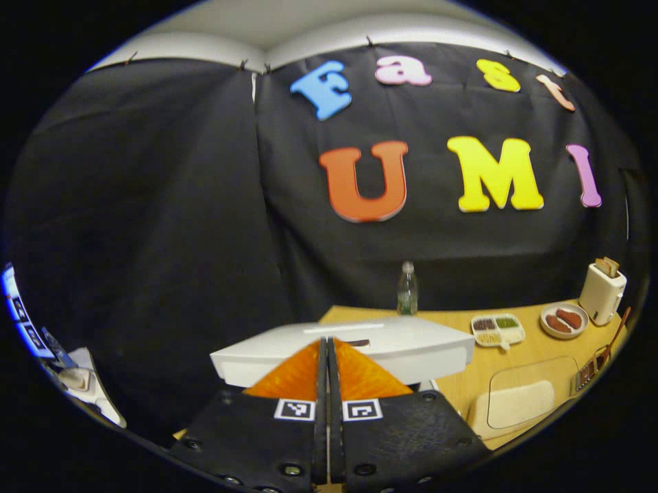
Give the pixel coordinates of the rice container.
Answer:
(517, 404)

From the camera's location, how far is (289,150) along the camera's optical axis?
777 millimetres

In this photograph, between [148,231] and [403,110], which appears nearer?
[148,231]

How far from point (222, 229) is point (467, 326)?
846 millimetres

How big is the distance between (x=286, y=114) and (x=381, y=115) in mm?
402

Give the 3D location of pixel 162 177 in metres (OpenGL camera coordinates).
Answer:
(-0.551, 0.262, -0.530)

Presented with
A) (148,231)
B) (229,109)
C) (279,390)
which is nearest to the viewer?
(279,390)

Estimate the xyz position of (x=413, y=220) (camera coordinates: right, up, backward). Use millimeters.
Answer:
(276, 99, -672)

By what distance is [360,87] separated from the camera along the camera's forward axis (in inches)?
25.55

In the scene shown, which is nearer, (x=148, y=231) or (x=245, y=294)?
(x=148, y=231)

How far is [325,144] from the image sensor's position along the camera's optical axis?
74.0 cm

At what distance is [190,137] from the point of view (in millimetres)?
584

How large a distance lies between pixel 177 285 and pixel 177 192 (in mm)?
345

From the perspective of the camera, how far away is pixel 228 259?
2.321 feet

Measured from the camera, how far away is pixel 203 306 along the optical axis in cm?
63.2

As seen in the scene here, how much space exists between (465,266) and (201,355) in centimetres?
98.5

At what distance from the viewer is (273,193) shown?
815 mm

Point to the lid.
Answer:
(376, 349)

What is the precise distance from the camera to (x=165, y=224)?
55.2 cm
